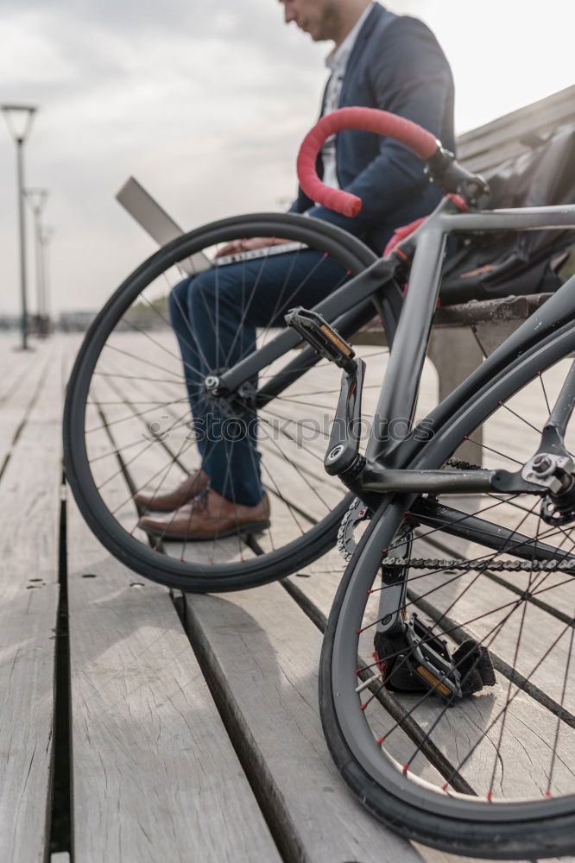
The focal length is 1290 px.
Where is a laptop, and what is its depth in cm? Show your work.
Position in the image: (173, 230)
Edges: (116, 198), (306, 248)
Apparent size = sqrt((306 - 116)^2 + (248 - 198)^2) = 196 px
Real size: about 39.3 cm
Distance = focal length * real size / apparent size = 1290 * 39.3 / 196 = 258.7 cm
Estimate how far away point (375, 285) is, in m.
2.24
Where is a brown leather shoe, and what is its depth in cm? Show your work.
Position in the image: (210, 519)
Edges: (139, 525), (268, 513)
Apparent size = sqrt((268 - 139)^2 + (525 - 513)^2) = 130 px
Real size: about 26.8 cm
Distance = focal length * real size / apparent size = 1290 * 26.8 / 130 = 265.9 cm
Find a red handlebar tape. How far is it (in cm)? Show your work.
Position in the image: (356, 122)
Edges: (299, 179), (411, 122)
Apparent size = sqrt((411 - 299)^2 + (179 - 122)^2) = 126 px
Real size: about 21.2 cm
Distance = focal length * real size / apparent size = 1290 * 21.2 / 126 = 217.0 cm
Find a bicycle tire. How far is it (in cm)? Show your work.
Position in the image: (81, 407)
Edges: (164, 583), (221, 221)
Apparent size = sqrt((221 - 164)^2 + (583 - 221)^2) = 366 px
Real size: about 67.0 cm
Distance = focal length * real size / apparent size = 1290 * 67.0 / 366 = 236.1 cm
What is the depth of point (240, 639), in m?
2.14
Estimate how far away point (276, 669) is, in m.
2.04
